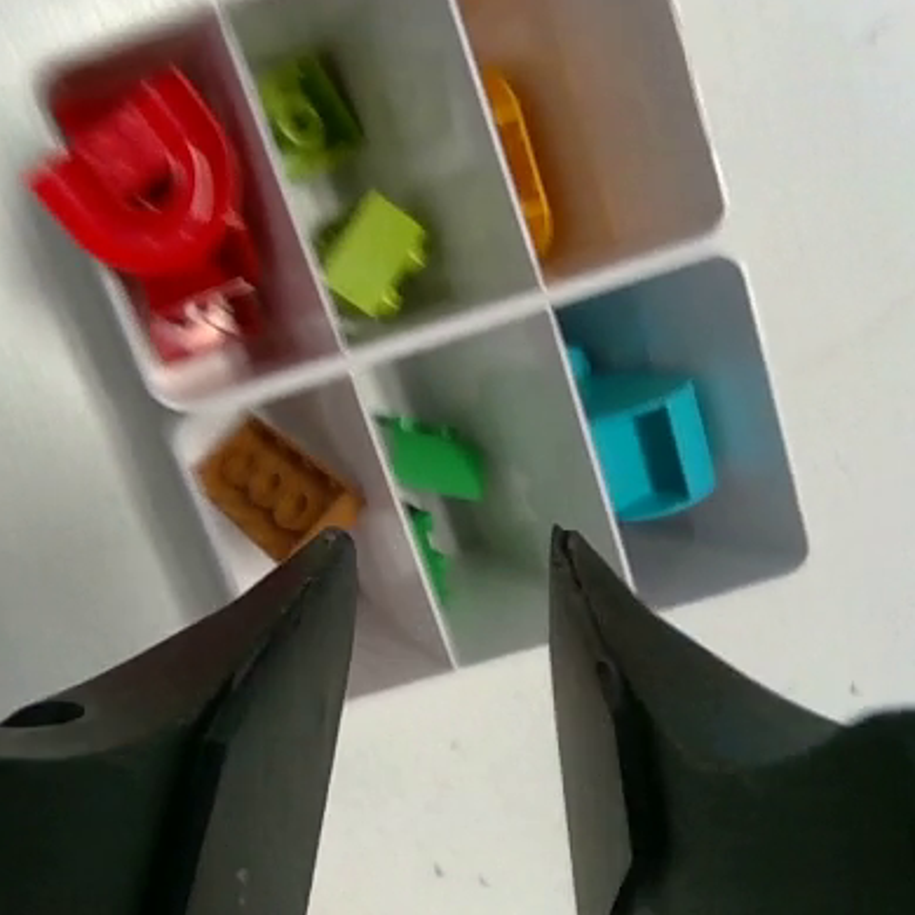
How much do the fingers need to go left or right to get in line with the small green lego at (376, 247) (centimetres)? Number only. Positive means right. -2.8
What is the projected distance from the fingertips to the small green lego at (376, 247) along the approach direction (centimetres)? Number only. 13.5
